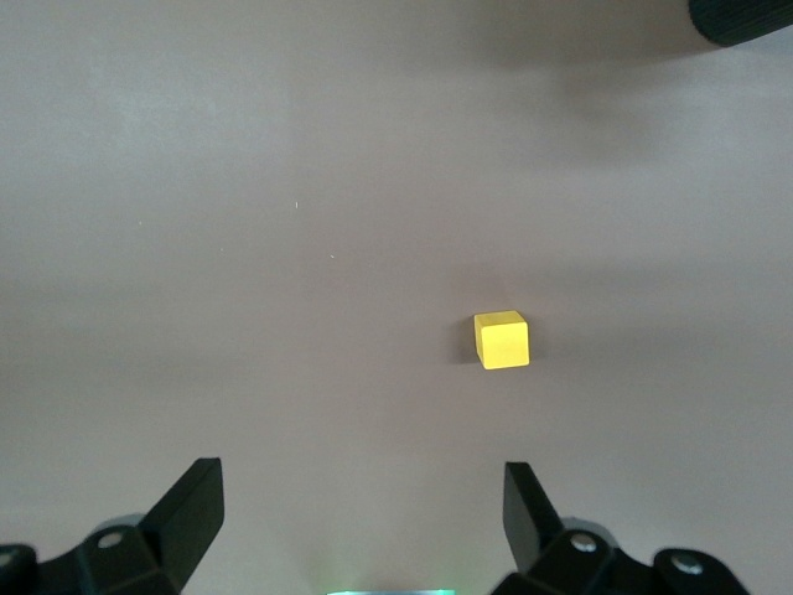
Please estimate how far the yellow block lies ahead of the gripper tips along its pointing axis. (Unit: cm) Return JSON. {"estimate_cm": 34}
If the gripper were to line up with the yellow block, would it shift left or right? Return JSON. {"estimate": "right"}
